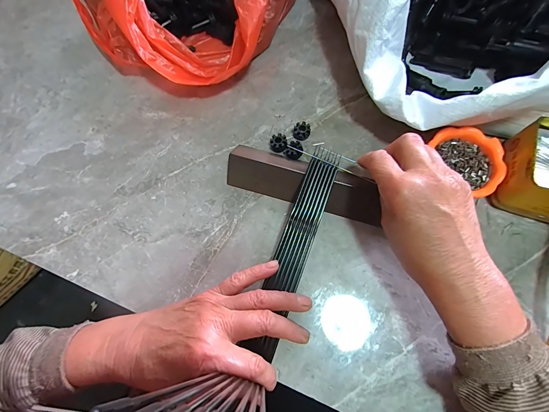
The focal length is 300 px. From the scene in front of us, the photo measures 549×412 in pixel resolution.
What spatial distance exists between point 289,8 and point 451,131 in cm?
26.4

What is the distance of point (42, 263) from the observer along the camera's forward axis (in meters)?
0.313

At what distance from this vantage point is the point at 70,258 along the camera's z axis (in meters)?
0.313

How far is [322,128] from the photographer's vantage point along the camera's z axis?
13.82 inches

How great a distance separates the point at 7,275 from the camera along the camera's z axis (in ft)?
3.240

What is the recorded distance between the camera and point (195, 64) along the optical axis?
1.175ft

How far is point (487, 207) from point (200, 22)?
1.346 feet

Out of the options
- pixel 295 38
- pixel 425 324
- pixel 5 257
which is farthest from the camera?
pixel 5 257

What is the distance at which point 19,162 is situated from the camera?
349mm

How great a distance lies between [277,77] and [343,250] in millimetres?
226

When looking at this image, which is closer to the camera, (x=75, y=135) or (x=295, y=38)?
(x=75, y=135)

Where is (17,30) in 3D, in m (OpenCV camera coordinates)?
(-0.352, -0.241, 0.408)

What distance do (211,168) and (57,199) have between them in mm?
176

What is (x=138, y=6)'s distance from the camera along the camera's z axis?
12.71 inches

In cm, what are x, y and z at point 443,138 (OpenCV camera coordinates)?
(18.1, -7.2, 31.9)

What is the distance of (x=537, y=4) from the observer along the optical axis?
29.6cm

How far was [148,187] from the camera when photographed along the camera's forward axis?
1.097 feet

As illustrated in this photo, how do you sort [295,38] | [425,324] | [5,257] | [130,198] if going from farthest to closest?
[5,257] > [295,38] > [130,198] > [425,324]

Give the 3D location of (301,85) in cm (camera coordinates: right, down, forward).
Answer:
(3.4, -14.8, 36.8)

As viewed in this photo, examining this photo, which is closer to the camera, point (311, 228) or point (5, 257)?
point (311, 228)

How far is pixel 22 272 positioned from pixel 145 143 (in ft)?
3.373

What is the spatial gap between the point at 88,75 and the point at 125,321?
314 mm
